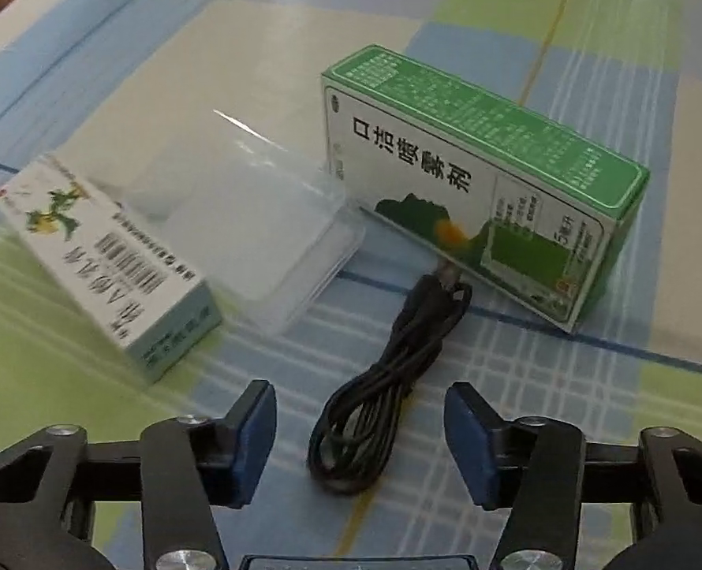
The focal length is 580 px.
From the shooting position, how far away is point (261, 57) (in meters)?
0.299

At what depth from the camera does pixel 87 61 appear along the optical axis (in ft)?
1.061

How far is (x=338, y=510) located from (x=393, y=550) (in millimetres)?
20

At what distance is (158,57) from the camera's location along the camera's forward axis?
12.37 inches

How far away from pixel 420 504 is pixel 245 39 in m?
0.264

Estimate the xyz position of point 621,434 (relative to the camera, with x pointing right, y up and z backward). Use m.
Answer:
(0.085, -0.048, -0.170)

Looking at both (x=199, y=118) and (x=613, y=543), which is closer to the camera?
(x=613, y=543)

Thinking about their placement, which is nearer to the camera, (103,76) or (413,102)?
(413,102)

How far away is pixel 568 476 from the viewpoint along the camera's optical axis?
77mm

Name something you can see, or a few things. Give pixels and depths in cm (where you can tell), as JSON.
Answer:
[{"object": "clear tray", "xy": [265, 229]}, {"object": "black cable", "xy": [390, 386]}, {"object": "green box", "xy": [483, 181], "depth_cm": 17.2}]

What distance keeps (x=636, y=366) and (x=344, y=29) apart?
23.5 cm

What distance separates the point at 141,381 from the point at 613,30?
0.979ft

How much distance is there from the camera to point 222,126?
0.886 feet

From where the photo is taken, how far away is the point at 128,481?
3.30 inches

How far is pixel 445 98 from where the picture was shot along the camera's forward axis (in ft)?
0.594

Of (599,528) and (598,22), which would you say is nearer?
(599,528)

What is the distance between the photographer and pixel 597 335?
0.190 meters

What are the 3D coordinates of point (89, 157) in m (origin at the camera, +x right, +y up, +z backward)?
(-0.131, 0.062, -0.270)
